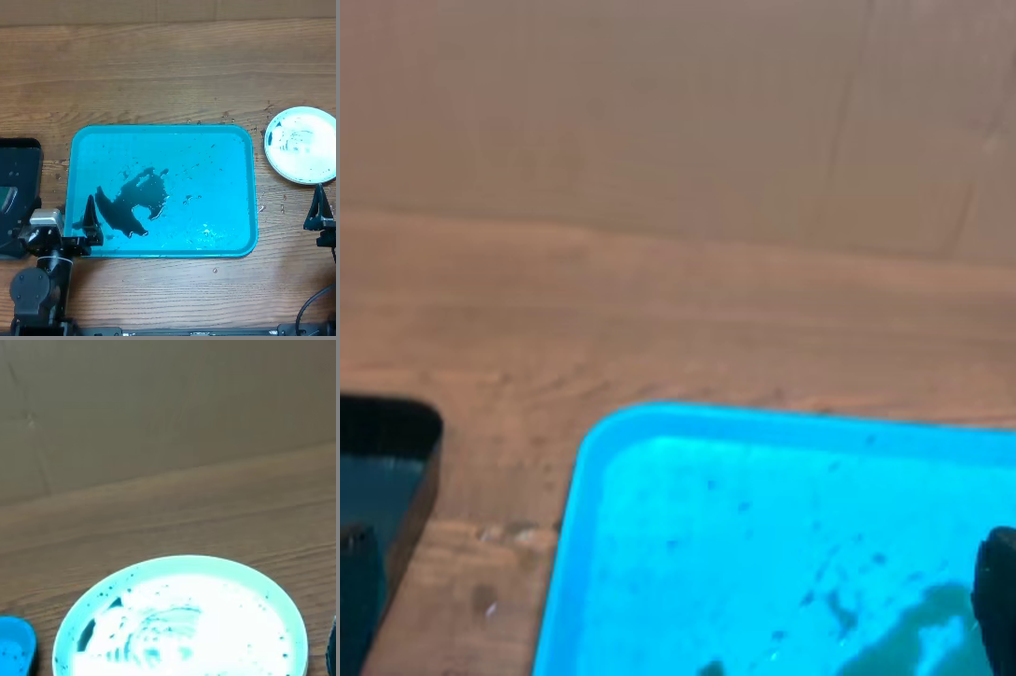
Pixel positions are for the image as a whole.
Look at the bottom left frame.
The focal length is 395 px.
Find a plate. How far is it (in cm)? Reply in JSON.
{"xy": [176, 630], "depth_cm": 32.1}
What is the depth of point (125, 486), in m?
0.619
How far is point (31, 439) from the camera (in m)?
0.611
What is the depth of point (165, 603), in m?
0.349
